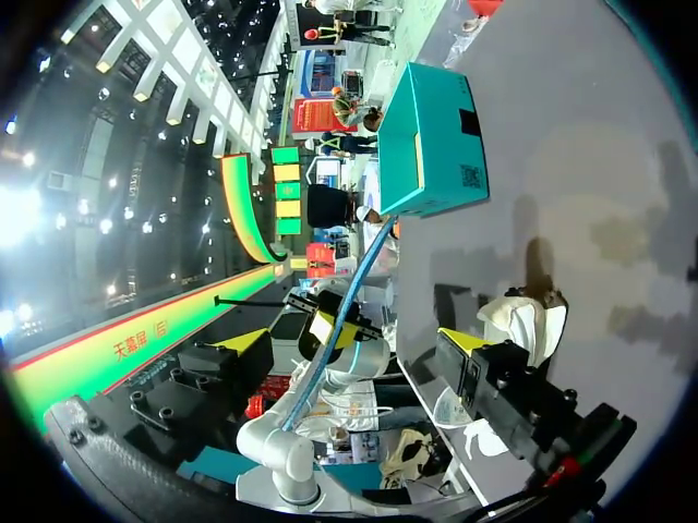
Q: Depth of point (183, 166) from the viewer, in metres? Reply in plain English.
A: The photo places point (183, 166) at a depth of 4.98 meters.
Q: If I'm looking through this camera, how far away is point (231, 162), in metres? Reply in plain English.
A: The camera sees point (231, 162) at a depth of 6.56 meters.
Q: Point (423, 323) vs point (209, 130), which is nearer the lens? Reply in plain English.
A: Comparing point (423, 323) with point (209, 130), the nearer to the camera is point (423, 323).
